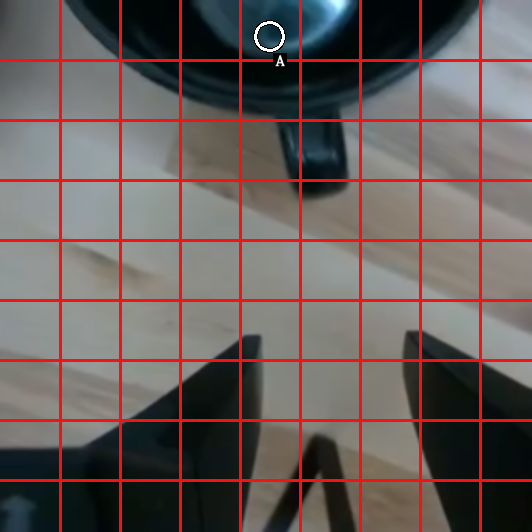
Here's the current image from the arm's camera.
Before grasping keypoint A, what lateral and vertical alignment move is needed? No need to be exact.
left 2 cm and up 8 cm
